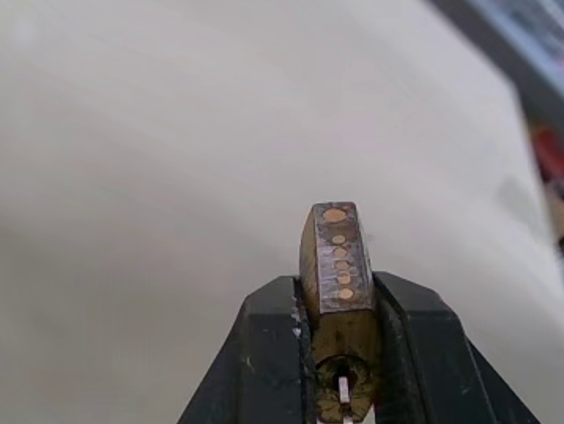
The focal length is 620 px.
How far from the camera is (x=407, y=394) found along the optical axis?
69 millimetres

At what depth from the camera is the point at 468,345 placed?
7.5 centimetres

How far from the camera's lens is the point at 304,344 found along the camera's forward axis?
0.250ft

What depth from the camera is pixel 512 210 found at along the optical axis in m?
0.375

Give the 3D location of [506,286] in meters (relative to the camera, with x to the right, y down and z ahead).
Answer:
(0.108, 0.036, 0.299)

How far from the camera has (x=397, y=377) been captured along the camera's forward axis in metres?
0.075

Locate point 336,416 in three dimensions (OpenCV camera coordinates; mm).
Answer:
(8, 30, 89)

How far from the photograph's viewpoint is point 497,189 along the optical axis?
38.0cm

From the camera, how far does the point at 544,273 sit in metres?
0.346

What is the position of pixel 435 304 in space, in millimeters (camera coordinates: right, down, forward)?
(20, 12, 82)

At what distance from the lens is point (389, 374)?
0.260 ft

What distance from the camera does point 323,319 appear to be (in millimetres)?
86
